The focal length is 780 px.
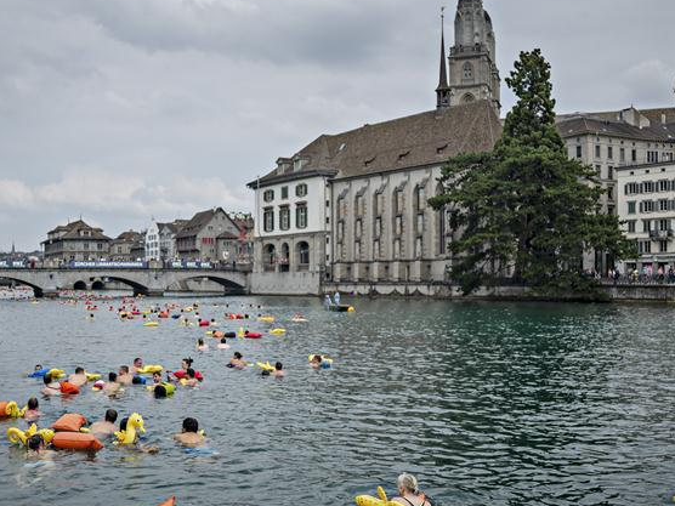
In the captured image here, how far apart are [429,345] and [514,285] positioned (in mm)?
40884

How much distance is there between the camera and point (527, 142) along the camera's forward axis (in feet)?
241

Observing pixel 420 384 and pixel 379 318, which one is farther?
pixel 379 318

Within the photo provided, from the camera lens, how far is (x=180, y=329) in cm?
5056

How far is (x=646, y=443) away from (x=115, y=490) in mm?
11214

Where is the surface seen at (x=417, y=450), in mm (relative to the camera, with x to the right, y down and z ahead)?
(1650, 4133, 16248)

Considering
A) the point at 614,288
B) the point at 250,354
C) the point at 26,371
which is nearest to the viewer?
the point at 26,371

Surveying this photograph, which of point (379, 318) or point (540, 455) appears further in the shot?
point (379, 318)

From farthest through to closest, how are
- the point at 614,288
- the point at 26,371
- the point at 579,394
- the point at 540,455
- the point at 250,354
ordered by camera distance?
the point at 614,288 → the point at 250,354 → the point at 26,371 → the point at 579,394 → the point at 540,455

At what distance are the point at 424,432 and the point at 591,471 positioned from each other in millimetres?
4208

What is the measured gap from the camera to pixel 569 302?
71135 mm

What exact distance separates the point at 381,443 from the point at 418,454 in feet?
3.83

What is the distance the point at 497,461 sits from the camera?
1552cm

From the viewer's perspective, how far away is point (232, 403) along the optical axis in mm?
22055

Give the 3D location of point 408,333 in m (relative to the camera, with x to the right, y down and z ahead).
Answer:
(4.05, 4.63, 45.03)

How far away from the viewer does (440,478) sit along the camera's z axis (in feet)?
46.7

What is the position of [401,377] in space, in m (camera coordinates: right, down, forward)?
(2.19, 4.34, 27.05)

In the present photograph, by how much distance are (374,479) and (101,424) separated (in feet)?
21.8

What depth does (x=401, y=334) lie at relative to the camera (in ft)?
146

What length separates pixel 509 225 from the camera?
7265 cm

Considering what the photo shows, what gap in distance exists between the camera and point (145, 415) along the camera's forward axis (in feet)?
65.8

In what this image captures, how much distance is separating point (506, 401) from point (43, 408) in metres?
13.1

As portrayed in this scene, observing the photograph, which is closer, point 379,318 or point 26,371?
point 26,371
